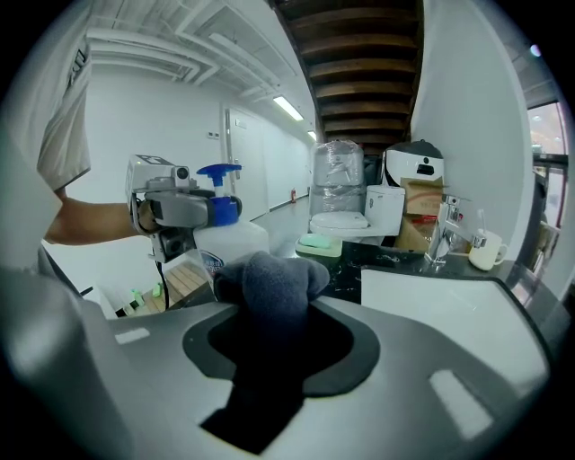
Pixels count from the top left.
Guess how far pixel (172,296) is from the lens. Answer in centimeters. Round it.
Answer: 98 cm.
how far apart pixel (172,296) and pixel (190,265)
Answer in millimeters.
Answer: 510 mm.
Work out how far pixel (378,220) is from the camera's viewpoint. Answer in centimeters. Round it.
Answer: 83 cm.
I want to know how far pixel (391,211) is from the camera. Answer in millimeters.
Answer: 771 mm.
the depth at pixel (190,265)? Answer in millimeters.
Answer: 1442 mm.
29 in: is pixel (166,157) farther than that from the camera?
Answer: Yes.
